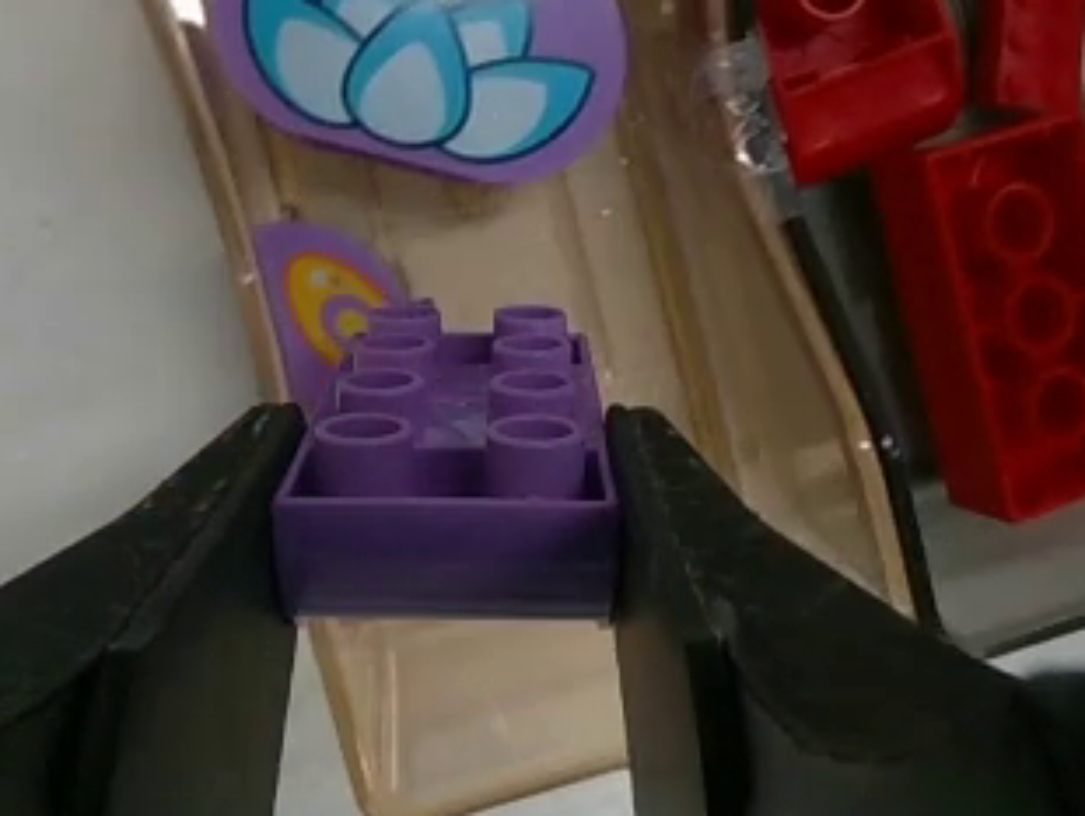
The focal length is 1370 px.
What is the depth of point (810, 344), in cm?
19.3
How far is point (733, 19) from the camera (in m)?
0.199
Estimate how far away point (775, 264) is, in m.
0.199
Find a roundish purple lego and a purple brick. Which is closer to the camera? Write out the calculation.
Roundish purple lego: at (404, 29), depth ≈ 20.4 cm
Purple brick: at (449, 492), depth ≈ 12.8 cm
Compare the depths: 12.8 < 20.4
Answer: purple brick
